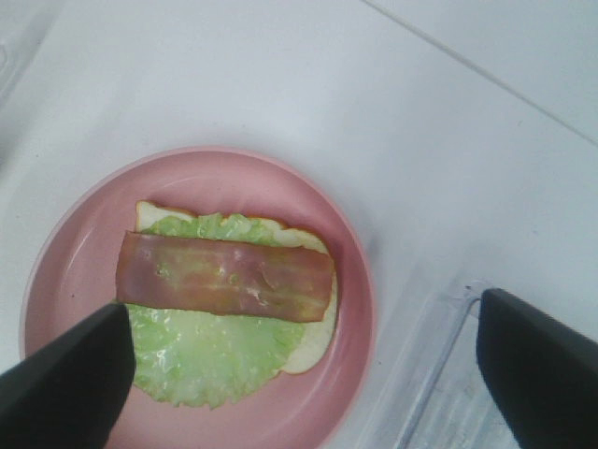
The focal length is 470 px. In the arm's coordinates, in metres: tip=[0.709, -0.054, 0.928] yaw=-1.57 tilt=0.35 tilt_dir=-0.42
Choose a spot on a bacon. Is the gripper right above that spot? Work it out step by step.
Bacon: pixel (215, 276)
Spot straight below the gripper: (251, 247)
Offset right in the picture ≈ -0.021 m
Offset up in the picture ≈ -0.016 m
Picture right, in the arm's axes = (cos(yaw), sin(yaw)) = (cos(-1.57), sin(-1.57)) = (0.001, -1.000)
Picture up, in the arm's axes = (-sin(yaw), cos(yaw)) = (1.000, 0.001)
Move = offset right * picture right + offset up * picture up = -0.021 * (0.001, -1.000) + (-0.016) * (1.000, 0.001) = (-0.016, 0.021) m
New position = tip + move = (0.709, -0.054) + (-0.016, 0.021) = (0.693, -0.033) m
Length of the move = sqrt((-0.016)^2 + 0.021^2) = 0.026 m
Lined up (within 0.02 m)? 0.026 >= 0.02, so no
